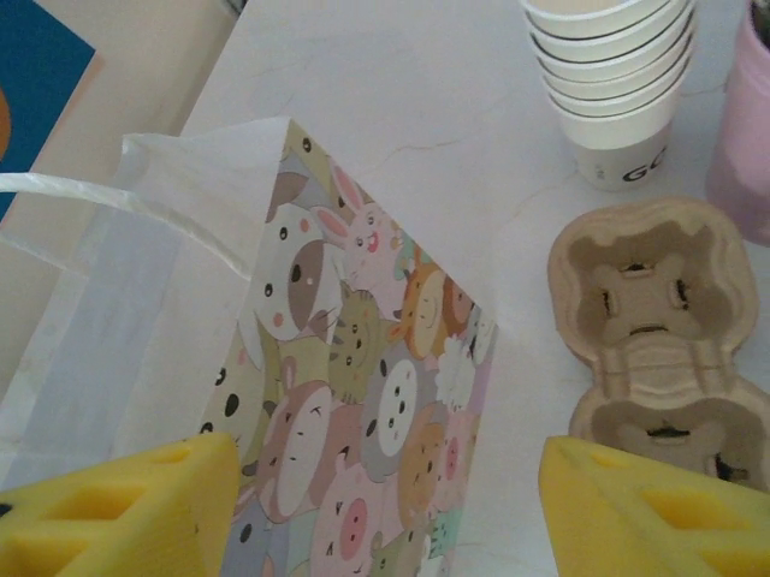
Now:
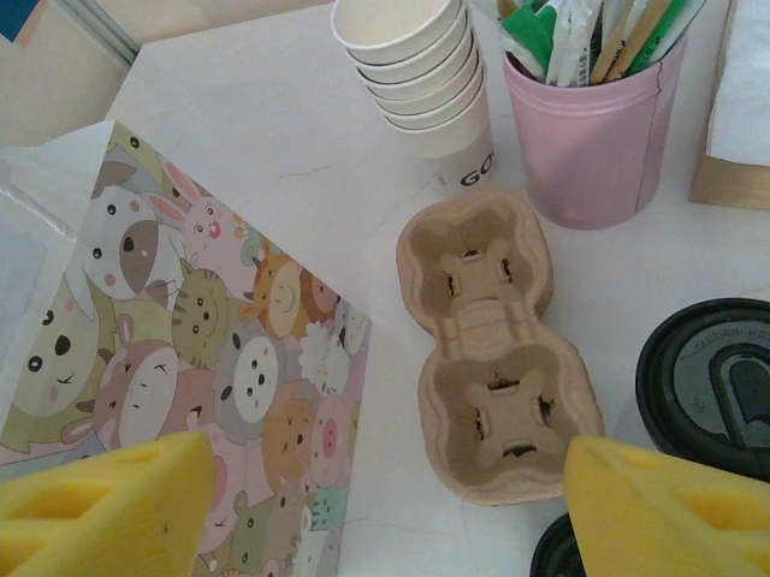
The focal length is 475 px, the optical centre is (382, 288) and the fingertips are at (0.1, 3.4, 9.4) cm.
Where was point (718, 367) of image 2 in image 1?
out of view
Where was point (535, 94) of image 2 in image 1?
out of view
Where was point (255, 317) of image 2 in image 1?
[401, 339]
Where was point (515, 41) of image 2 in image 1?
out of view
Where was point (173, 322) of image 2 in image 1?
[330, 357]
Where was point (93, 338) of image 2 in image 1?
[259, 390]
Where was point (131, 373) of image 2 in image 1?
[291, 422]
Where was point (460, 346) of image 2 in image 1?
[625, 386]
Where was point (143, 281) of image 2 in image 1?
[307, 315]
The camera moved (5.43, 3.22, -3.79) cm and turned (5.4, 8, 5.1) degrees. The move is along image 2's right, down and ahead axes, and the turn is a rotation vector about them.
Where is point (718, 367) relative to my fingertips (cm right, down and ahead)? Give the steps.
Same point in image 1: out of view, so can't triangulate
Depth ~ 21.2 cm
Right of the camera ~ 15.2 cm
Down from the camera ~ 3.6 cm
Offset = (right, down, depth) - fingertips = (15.2, 3.6, 21.2) - (0.1, 3.4, 9.4) = (15.1, 0.2, 11.8) cm
Is that point where the fingertips would close? no
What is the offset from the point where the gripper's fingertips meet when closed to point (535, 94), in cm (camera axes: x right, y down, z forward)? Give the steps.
Same point in image 1: out of view, so can't triangulate
Depth ~ 27.9 cm
Right of the camera ~ 9.1 cm
Down from the camera ~ -11.5 cm
Offset = (right, down, depth) - fingertips = (9.1, -11.5, 27.9) - (0.1, 3.4, 9.4) = (9.0, -14.9, 18.5) cm
Is that point where the fingertips would close? no
